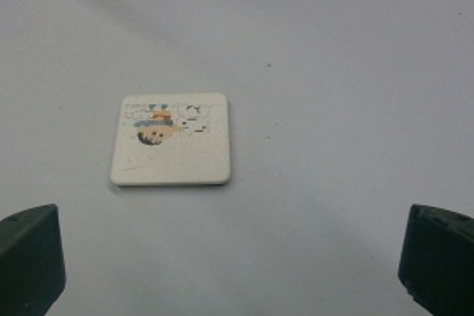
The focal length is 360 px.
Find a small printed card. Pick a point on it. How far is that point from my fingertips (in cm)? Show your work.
Where the fingertips would meet: pixel (227, 215), depth ≈ 11.2 cm
Small printed card: pixel (173, 134), depth ≈ 18.2 cm
Ahead = object depth - fingertip depth = 18.2 - 11.2 = 7.0 cm
Right of the fingertips ≈ -2.2 cm
Down from the fingertips ≈ -3.8 cm
Total distance = √(ahead² + right² + down²) = √(7.0² + (-2.2)² + (-3.8)²) = 8.3 cm
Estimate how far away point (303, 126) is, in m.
0.19
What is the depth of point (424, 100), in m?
0.20
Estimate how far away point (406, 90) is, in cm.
19.9
